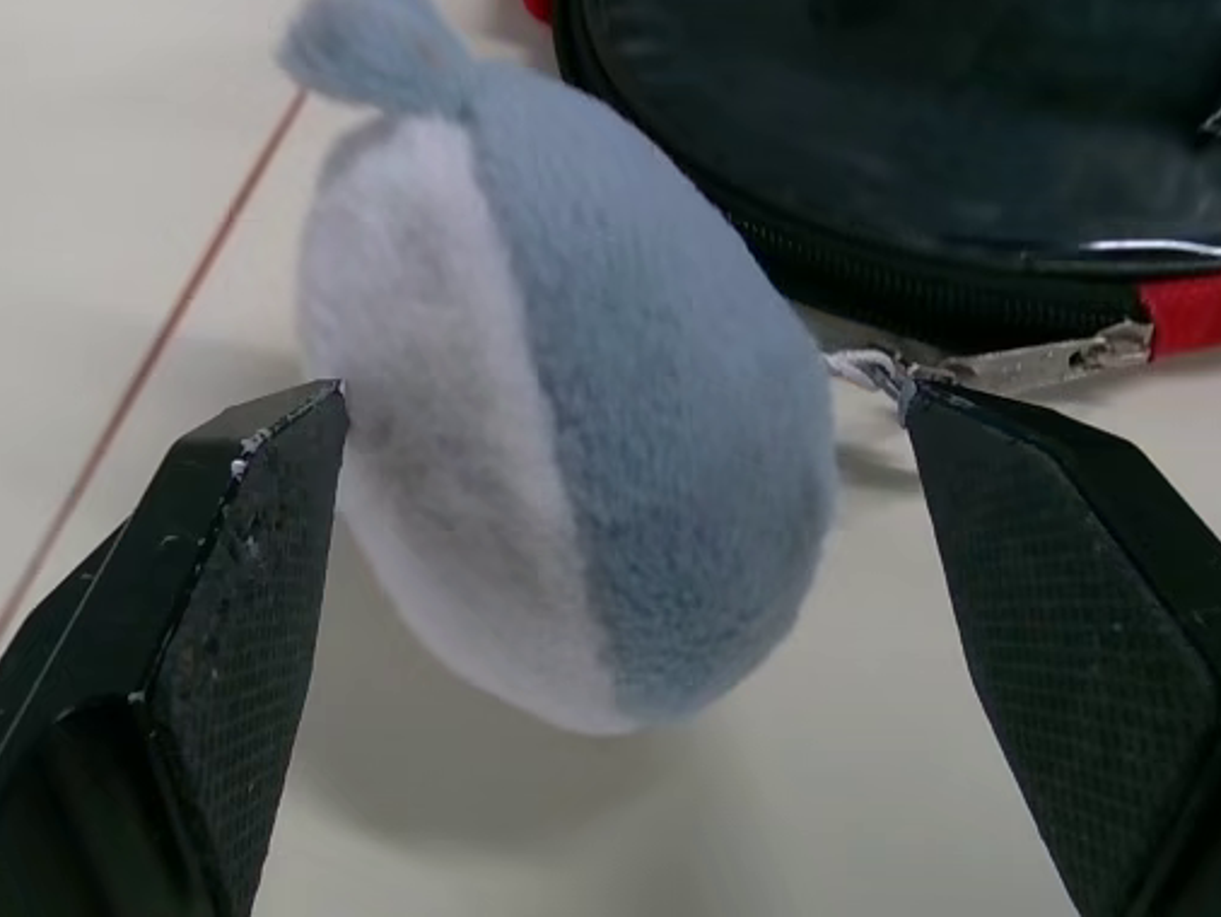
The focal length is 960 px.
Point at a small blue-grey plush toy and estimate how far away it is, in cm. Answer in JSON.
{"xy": [589, 476], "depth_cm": 8.8}
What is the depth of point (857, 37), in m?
0.181
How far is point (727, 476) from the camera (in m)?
0.091
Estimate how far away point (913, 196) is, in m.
0.163
